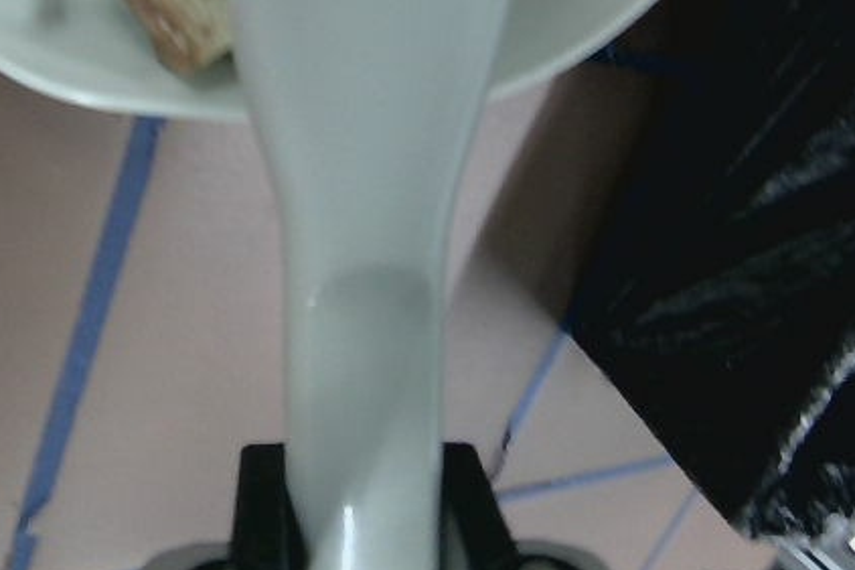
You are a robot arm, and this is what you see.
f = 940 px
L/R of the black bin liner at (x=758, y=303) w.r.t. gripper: Right.
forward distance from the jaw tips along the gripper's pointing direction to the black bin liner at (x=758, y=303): 7.6 in.
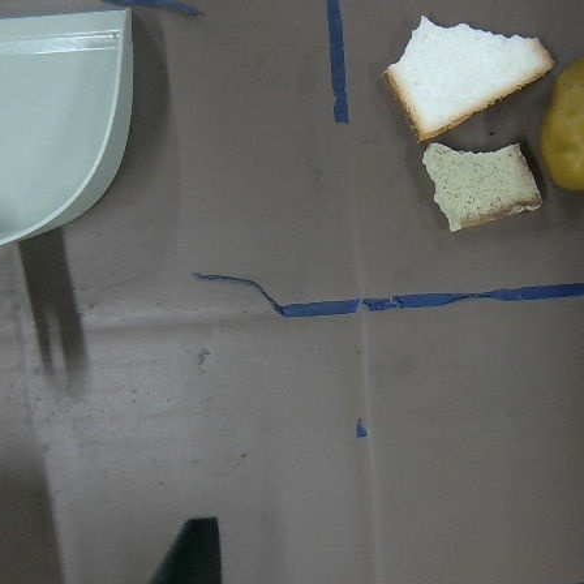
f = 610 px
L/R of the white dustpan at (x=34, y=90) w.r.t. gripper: Left.
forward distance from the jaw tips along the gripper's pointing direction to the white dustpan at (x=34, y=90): 11.7 in.
